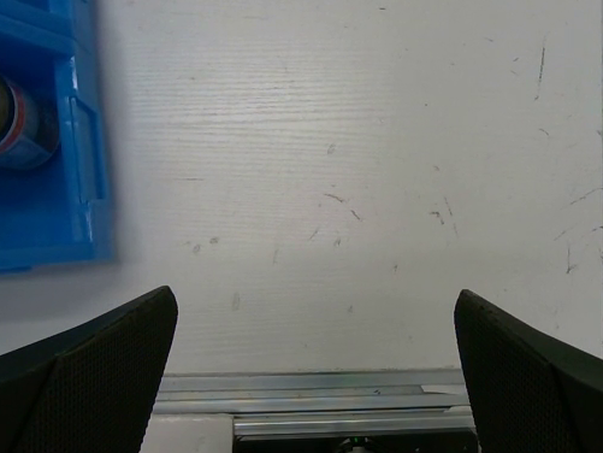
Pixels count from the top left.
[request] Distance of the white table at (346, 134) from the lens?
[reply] The white table at (346, 134) appears at a camera distance of 38.5 centimeters.
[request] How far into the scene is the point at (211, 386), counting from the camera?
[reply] Seen from the camera, the point at (211, 386) lies at a depth of 37.7 centimeters.
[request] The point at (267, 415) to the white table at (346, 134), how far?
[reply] The distance of the point at (267, 415) from the white table at (346, 134) is about 23.6 centimeters.
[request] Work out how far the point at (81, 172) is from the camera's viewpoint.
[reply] The estimated depth of the point at (81, 172) from the camera is 33.5 centimeters.
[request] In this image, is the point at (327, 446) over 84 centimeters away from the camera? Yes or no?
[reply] No
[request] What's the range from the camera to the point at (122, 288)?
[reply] Seen from the camera, the point at (122, 288) lies at a depth of 38.0 centimeters.
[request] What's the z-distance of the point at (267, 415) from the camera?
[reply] In this image, the depth of the point at (267, 415) is roughly 37.6 centimeters.
